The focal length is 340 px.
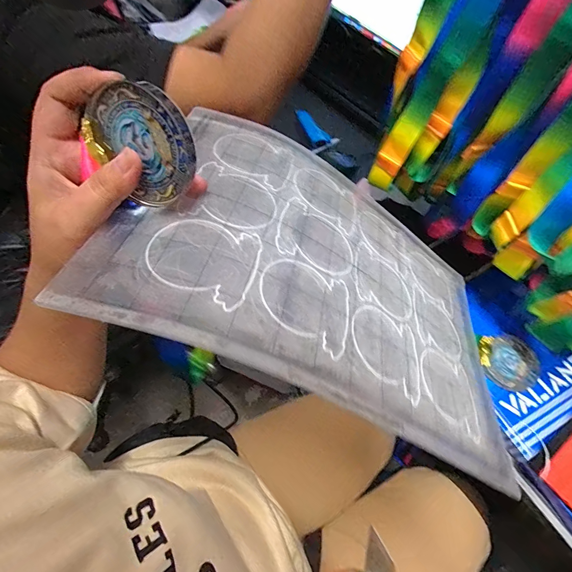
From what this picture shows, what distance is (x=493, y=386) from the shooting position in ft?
1.332

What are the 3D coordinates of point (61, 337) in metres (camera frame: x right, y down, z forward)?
(-0.197, 0.045, 0.303)

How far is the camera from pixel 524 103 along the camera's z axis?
1.078 feet

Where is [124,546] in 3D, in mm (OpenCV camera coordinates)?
(-103, 167, 220)

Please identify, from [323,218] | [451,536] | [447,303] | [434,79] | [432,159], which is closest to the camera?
[323,218]

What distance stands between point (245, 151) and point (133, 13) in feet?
2.819

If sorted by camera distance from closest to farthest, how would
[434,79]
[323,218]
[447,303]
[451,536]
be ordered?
1. [323,218]
2. [447,303]
3. [434,79]
4. [451,536]

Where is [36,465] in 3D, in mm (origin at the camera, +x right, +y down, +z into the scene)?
(-155, 111, 214)

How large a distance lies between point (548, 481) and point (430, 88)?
43.1 centimetres

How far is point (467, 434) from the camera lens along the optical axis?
9.58 inches

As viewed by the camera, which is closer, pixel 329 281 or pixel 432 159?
pixel 329 281

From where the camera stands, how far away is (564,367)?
42.2 cm

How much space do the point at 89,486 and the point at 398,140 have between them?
45.5cm

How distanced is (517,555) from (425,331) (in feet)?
2.011

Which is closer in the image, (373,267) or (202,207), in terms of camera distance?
(202,207)

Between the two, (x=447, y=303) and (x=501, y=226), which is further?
(x=501, y=226)

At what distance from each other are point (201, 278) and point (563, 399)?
445 mm

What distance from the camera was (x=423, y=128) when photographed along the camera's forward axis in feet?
1.336

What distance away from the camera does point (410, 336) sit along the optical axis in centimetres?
26.1

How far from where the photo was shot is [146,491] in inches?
10.13

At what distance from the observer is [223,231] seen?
21.8 centimetres

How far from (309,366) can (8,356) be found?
0.295 meters

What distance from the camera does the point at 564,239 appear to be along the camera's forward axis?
0.332 meters
